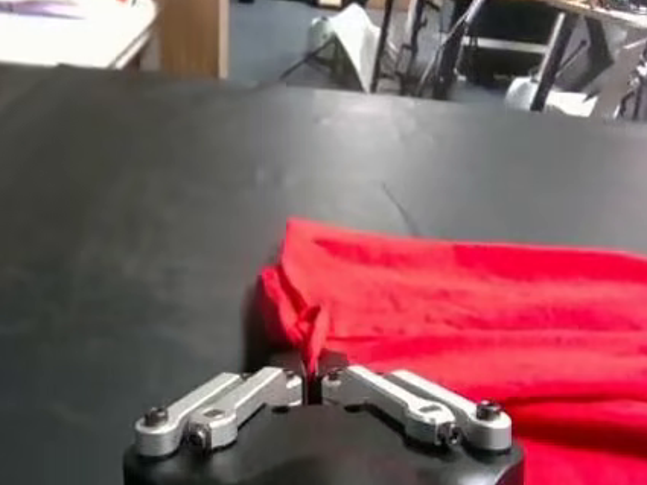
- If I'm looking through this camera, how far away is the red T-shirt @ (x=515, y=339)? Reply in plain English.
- Looks like 238 mm.
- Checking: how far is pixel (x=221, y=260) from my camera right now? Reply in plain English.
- Its depth is about 287 mm.
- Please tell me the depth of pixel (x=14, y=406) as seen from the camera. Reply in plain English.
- 187 mm.
